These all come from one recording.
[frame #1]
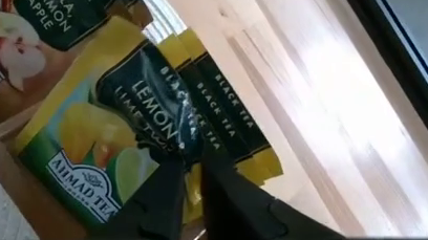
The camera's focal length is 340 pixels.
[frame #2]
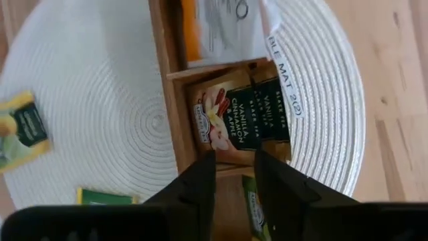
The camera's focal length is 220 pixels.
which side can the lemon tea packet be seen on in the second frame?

Left.

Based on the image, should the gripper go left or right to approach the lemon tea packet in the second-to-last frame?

Left.

